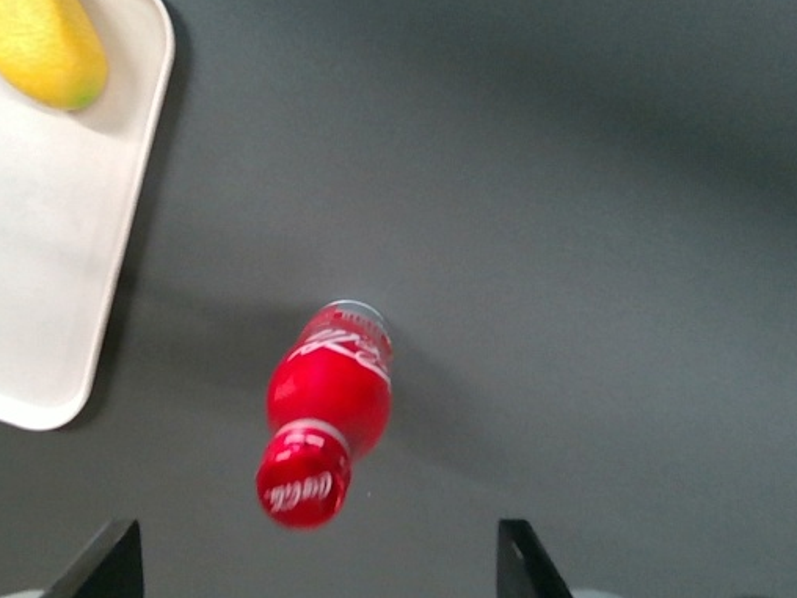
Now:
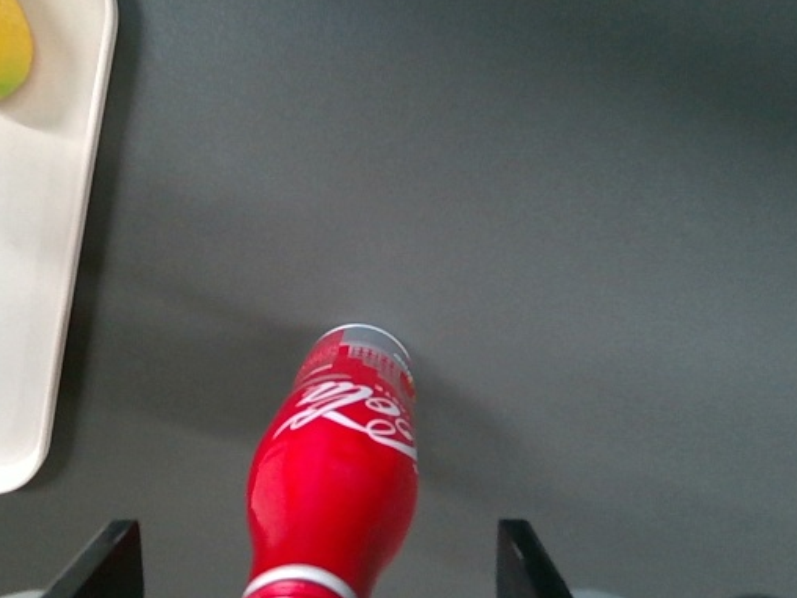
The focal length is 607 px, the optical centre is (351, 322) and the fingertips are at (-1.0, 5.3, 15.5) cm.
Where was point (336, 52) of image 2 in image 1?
[345, 87]
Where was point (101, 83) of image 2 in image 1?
[158, 102]
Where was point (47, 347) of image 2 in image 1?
[97, 307]
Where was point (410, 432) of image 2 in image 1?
[386, 368]
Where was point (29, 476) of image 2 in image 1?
[71, 416]
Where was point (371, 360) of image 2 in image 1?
[359, 322]
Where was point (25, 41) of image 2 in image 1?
[103, 66]
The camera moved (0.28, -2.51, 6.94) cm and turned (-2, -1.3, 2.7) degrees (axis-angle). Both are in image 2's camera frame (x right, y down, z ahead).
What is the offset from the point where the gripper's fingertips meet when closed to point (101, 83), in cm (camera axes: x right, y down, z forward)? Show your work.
In image 1: (158, 102)
Lens distortion: small
Corrected for the turn = (158, 102) rotated by (2, 1.3, -2.7) degrees = (160, 89)
Shift in x = 160 − 101 = 59 px
Pixels from centre = 160 − 351 = -191 px
Depth = (focal length × move right − pixels from centre × move ahead) ÷ shift = (607 × 0.28 − (-191) × 6.94) ÷ 59 = (169.96 − (-1325.54)) ÷ 59 = 1495.5 ÷ 59 = 25.3 cm
Right of the camera ≈ -10.6 cm
Down from the camera ≈ -10.1 cm
Offset = (right, down, depth) − fingertips = (-10.6, -10.1, 25.3) − (-1.0, 5.3, 15.5) = (-9.6, -15.4, 9.8) cm
Would the fingertips close on that exact spot? no
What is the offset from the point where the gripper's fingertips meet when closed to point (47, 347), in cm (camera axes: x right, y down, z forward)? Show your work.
In image 1: (97, 307)
Lens distortion: small
Corrected for the turn = (97, 307) rotated by (2, 1.3, -2.7) degrees = (112, 298)
Shift in x = 112 − 47 = 65 px
Pixels from centre = 112 − 351 = -239 px
Depth = (focal length × move right − pixels from centre × move ahead) ÷ shift = (607 × 0.28 − (-239) × 6.94) ÷ 65 = (169.96 − (-1658.66)) ÷ 65 = 1828.62 ÷ 65 = 28.1 cm
Right of the camera = (x − centre x) × depth ÷ focal length = (47 − 351) × 28.1 ÷ 607 = -14.1 cm
Down from the camera = (y − centre y) × depth ÷ focal length = (347 − 322) × 28.1 ÷ 607 = 1.2 cm
Offset = (right, down, depth) − fingertips = (-14.1, 1.2, 28.1) − (-1.0, 5.3, 15.5) = (-13.1, -4.1, 12.6) cm
Would the fingertips close on that exact spot? no
